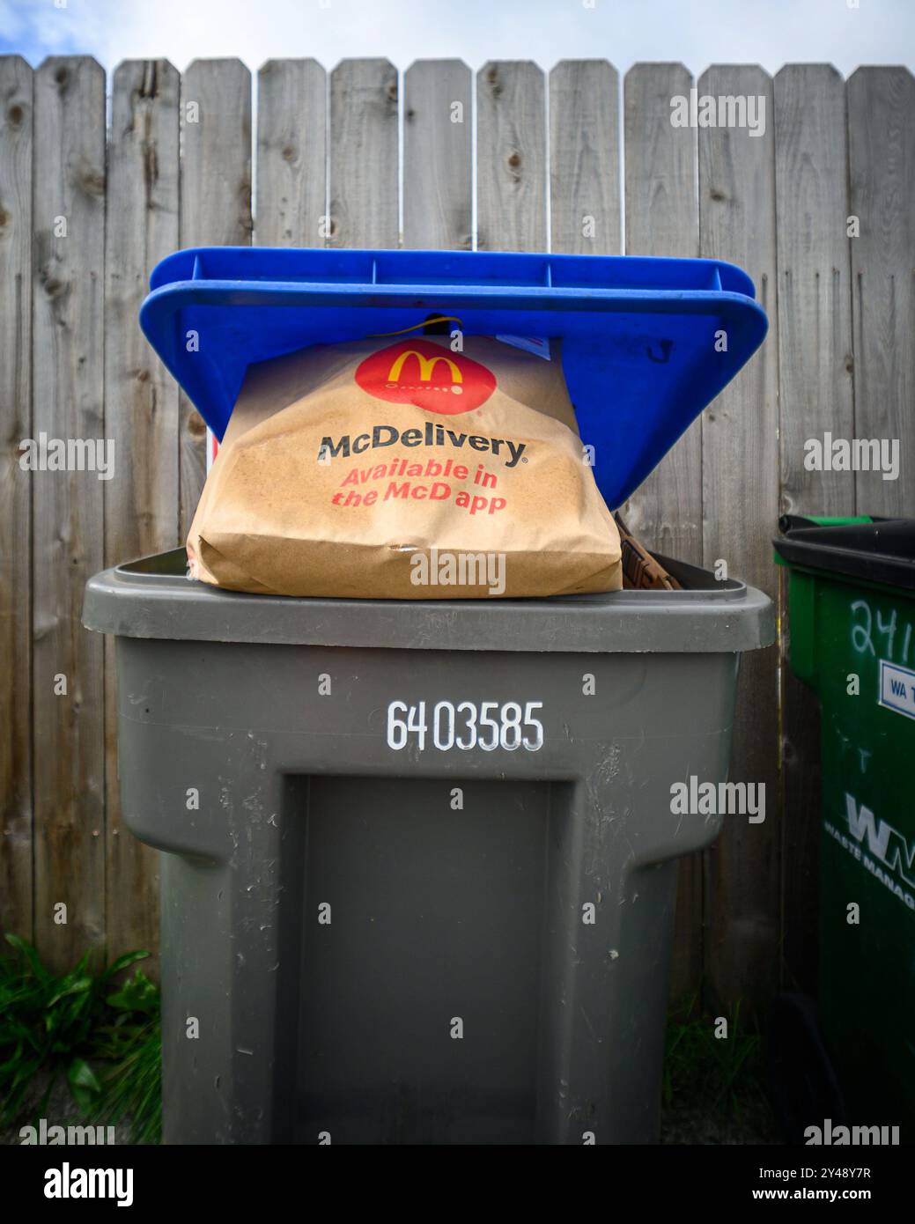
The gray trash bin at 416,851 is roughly 0.541 m across.
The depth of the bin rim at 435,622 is 0.785 m.
